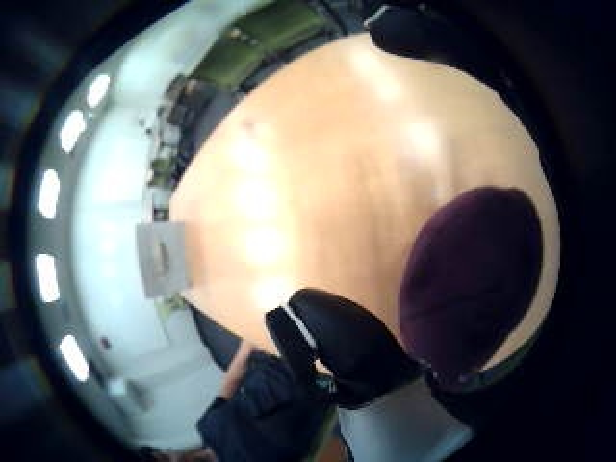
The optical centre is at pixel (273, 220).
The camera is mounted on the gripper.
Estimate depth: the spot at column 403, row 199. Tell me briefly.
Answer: Depth: 91mm.
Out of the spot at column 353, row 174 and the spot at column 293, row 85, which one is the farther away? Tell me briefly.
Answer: The spot at column 293, row 85 is the farther one.
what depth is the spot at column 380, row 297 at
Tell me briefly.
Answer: The camera is 98mm from the spot at column 380, row 297.
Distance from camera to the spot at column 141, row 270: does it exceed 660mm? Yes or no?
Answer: no
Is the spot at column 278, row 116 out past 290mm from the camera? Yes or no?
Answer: no
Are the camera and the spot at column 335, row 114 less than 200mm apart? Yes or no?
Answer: yes
